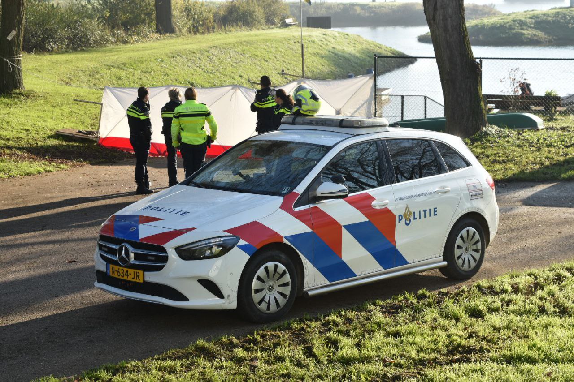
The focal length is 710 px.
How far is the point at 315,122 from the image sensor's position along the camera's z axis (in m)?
7.54

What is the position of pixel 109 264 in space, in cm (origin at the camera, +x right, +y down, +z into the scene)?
(-155, 65, 625)

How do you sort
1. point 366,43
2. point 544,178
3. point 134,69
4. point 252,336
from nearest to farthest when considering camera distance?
point 252,336, point 544,178, point 134,69, point 366,43

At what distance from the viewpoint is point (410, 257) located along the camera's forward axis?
711 cm

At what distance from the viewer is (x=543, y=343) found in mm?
5398

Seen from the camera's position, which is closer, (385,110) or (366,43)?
(385,110)

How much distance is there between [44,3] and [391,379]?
3368cm

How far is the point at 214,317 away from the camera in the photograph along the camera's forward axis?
6355 millimetres

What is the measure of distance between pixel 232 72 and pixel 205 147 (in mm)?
24976

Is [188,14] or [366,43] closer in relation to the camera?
[188,14]

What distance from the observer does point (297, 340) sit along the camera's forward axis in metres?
5.66

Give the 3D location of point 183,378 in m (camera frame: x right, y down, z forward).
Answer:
(-0.71, 1.29, 4.91)

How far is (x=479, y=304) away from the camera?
253 inches

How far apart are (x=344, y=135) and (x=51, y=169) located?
9.78 meters

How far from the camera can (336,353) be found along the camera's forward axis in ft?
17.3

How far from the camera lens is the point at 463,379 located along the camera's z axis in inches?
187

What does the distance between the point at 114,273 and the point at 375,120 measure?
2.99m

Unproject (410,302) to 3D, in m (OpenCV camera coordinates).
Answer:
(1.14, 1.03, 6.61)

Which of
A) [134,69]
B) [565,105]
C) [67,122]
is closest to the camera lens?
[67,122]

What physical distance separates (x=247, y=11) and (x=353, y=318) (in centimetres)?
5535

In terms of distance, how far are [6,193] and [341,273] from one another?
849 centimetres

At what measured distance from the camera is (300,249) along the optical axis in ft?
20.3

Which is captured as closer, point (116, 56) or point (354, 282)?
point (354, 282)
